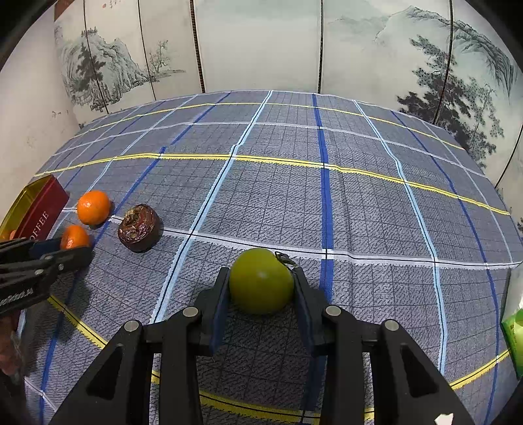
- Which way should I push the brown fruit seen at <140, 227> to get it closer to the green fruit seen at <261, 280>: right or left, from the camera's view?
- right
- If the image were spun a whole turn in its own plane, would the brown fruit seen at <140, 227> lie to the right or left of the green fruit seen at <261, 280>?
- left
- In a depth visualization where nearer surfaces are drawn brighter, which would appear darker, the green fruit seen at <261, 280> or the brown fruit seen at <140, 227>?
- the brown fruit
- Suppose we store range-from-camera for the brown fruit seen at <140, 227> and the green fruit seen at <261, 280>. Which gets the maximum of the two ranges, the green fruit seen at <261, 280> or the brown fruit seen at <140, 227>?
- the brown fruit
